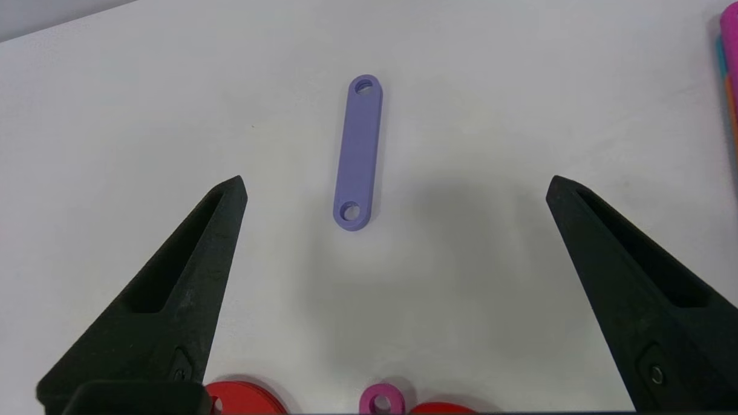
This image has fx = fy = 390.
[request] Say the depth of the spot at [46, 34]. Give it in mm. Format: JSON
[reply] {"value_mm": 330}
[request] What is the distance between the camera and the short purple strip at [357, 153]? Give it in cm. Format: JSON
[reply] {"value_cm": 20.0}
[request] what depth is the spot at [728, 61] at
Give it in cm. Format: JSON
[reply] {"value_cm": 16.8}
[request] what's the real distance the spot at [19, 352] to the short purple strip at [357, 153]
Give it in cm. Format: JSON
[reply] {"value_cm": 22.3}
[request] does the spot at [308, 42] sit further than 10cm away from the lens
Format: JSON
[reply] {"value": true}
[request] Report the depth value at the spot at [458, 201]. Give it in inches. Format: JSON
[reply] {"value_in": 7.3}
